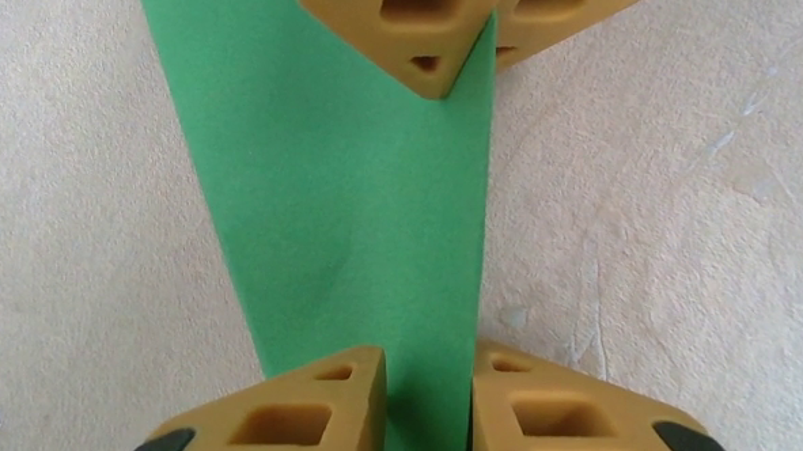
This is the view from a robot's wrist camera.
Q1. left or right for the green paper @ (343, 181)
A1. left

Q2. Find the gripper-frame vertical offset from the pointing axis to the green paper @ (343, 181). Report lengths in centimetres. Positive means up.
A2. 2.2

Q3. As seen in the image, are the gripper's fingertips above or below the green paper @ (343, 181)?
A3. below

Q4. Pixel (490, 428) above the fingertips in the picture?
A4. no

